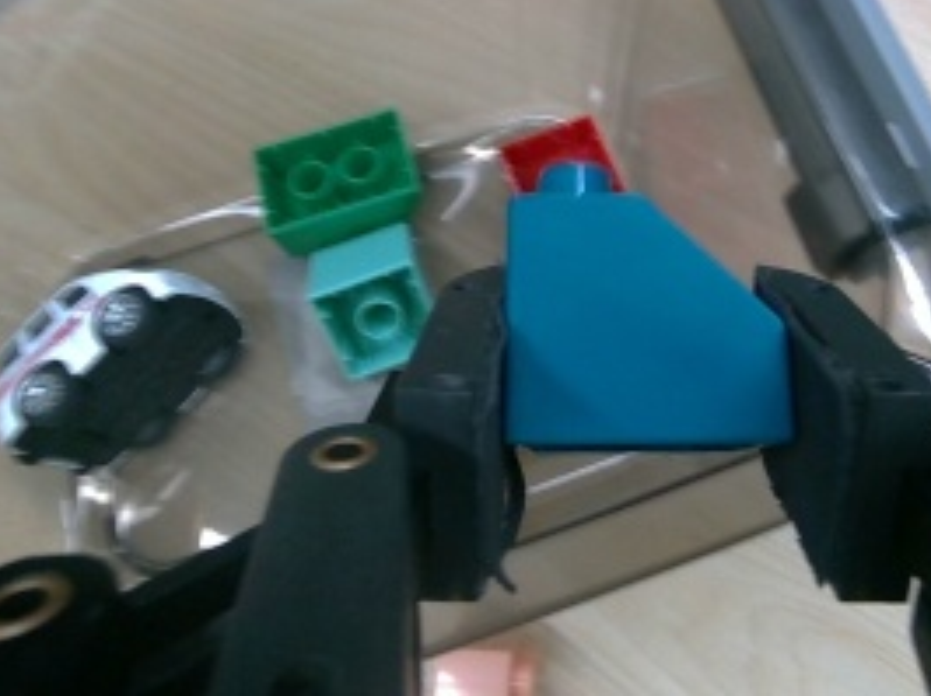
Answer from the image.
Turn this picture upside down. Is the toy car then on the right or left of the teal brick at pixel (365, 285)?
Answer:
Right.
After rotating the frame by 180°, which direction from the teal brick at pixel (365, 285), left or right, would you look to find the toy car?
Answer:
Right.
